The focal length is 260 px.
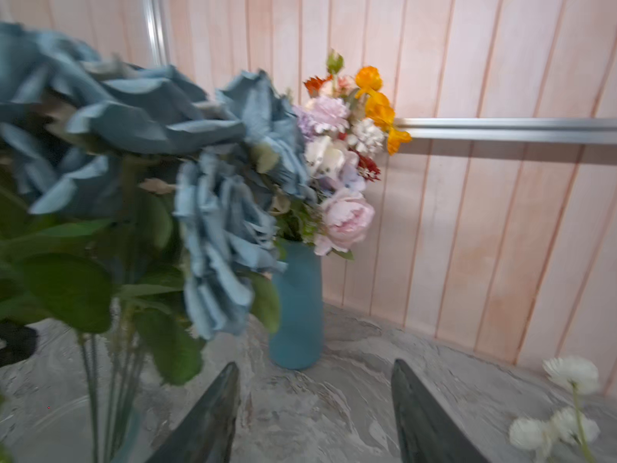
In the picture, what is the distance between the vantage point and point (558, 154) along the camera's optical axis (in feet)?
1.254

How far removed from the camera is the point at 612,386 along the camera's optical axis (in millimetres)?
414

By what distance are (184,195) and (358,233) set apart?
16.9 centimetres

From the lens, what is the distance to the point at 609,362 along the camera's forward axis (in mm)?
410

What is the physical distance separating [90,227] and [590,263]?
1.990ft

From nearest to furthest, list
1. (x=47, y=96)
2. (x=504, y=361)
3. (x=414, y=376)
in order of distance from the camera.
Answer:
(x=414, y=376), (x=47, y=96), (x=504, y=361)

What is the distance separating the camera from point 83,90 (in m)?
0.109

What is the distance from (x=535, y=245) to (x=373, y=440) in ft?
1.267

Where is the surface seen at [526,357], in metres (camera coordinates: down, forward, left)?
(0.215, 0.466, -0.400)

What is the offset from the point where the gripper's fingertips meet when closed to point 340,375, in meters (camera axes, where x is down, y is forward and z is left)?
(0.176, 0.339, -0.052)

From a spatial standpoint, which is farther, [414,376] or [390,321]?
[390,321]

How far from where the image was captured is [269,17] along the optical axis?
21.89 inches

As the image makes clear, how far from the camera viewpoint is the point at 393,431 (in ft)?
1.158

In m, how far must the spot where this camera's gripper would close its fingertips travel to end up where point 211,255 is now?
0.063

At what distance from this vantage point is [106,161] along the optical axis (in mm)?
119

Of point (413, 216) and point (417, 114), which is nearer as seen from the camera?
point (417, 114)

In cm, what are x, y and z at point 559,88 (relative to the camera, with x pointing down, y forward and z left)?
(-19.4, 36.1, -36.4)

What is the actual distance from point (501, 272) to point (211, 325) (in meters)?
0.516

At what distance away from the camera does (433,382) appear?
0.420 meters

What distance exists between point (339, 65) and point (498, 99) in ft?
0.849

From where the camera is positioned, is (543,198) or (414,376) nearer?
(414,376)

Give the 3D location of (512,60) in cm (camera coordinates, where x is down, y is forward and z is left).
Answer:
(-24.3, 38.0, -31.1)

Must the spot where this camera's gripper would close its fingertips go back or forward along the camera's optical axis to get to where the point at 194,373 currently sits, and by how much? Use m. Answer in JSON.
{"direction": "forward", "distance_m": 0.041}

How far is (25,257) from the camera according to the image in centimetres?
11.0

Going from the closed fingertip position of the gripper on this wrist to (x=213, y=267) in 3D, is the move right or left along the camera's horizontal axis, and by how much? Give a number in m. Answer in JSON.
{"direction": "left", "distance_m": 0.044}

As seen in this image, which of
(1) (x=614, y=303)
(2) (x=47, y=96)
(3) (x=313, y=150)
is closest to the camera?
(2) (x=47, y=96)

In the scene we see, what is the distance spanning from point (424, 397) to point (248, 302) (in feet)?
0.250
